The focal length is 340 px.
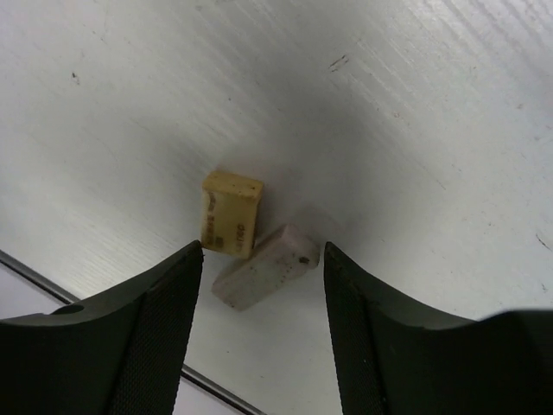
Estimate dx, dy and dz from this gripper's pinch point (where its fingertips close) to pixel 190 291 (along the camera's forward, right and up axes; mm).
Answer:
(-21, -26, -13)

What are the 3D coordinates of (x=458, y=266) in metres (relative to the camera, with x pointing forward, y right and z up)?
(0.141, 0.076, -0.023)

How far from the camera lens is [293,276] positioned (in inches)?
5.78

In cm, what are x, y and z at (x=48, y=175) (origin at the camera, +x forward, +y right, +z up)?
(15.8, -10.8, 1.8)

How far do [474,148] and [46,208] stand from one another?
19.5cm

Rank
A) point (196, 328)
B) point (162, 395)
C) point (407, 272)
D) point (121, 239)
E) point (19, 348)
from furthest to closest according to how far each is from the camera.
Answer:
point (196, 328), point (121, 239), point (407, 272), point (162, 395), point (19, 348)

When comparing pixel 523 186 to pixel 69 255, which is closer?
pixel 523 186

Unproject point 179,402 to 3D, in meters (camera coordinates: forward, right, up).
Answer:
(0.257, -0.075, -0.145)

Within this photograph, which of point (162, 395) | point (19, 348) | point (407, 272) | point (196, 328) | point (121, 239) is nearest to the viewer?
point (19, 348)

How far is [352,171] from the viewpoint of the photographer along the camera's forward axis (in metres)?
0.126

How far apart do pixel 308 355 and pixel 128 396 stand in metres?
0.137

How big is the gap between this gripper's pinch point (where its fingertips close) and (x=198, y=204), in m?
0.035

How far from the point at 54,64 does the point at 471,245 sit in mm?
176

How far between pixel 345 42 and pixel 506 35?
45 mm

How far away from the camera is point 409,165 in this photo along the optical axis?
121mm

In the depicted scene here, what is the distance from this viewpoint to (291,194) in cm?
13.7

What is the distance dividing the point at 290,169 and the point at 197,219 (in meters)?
0.052

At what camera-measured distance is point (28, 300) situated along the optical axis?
21.8 cm

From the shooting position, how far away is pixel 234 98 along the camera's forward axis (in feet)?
0.394

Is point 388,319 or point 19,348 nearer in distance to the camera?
point 19,348

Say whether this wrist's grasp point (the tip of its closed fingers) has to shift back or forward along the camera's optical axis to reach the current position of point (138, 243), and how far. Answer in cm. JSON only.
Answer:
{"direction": "forward", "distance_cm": 2.2}

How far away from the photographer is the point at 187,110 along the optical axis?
0.413 ft

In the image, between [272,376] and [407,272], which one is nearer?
[407,272]

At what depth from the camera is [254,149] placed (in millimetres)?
129

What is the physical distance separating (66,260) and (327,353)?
0.159 m

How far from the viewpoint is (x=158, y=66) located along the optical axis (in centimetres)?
11.9

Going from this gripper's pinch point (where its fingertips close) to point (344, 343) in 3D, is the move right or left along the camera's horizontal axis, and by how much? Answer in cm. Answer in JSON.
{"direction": "right", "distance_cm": 2.7}
